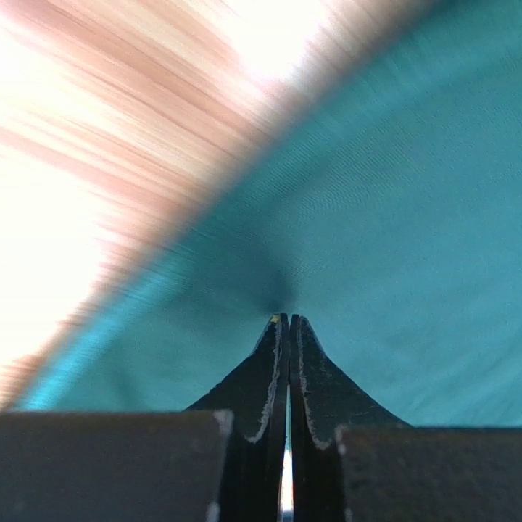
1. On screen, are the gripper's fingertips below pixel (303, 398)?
no
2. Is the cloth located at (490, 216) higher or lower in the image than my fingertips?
higher
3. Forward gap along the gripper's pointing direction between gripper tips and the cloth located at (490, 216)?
2.5 cm
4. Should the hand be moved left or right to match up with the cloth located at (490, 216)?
right
